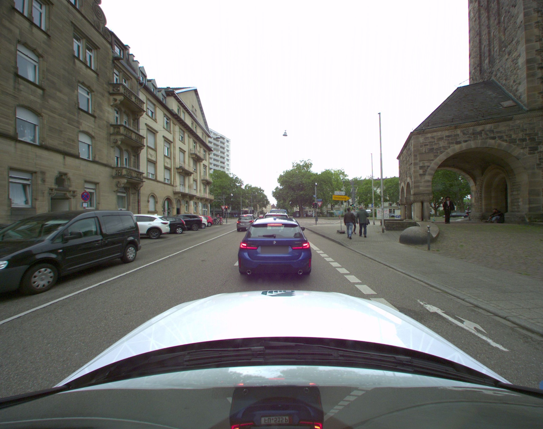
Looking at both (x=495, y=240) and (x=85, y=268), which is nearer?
(x=85, y=268)

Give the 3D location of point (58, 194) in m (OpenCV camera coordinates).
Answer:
(-15.37, -1.30, 14.43)

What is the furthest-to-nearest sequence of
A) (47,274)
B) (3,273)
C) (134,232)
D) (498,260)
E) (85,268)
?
(134,232), (498,260), (85,268), (47,274), (3,273)

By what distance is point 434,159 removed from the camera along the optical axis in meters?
13.4

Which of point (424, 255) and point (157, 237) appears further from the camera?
point (157, 237)

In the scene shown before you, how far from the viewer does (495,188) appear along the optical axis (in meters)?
15.4

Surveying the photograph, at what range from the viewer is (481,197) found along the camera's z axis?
16339 millimetres

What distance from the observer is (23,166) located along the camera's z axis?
1150 cm

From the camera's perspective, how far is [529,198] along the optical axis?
1155 cm

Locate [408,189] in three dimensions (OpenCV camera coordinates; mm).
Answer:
(10868, -1885, 16629)

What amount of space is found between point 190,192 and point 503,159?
111 ft

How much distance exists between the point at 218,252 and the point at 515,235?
12860 millimetres

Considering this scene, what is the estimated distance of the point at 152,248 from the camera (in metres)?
10.2

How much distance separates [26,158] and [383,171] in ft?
70.2

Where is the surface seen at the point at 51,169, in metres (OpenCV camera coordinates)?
(-14.28, -2.75, 12.95)

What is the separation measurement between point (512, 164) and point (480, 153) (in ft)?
6.73

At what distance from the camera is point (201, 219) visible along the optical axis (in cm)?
2115

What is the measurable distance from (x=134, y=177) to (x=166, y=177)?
8.39 m

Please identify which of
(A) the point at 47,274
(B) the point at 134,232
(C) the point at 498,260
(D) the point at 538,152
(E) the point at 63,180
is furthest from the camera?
(E) the point at 63,180

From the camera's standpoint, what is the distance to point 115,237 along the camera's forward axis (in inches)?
249

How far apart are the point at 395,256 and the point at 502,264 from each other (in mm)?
2492

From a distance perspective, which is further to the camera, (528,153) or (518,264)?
(528,153)

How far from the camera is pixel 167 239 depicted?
1417 centimetres
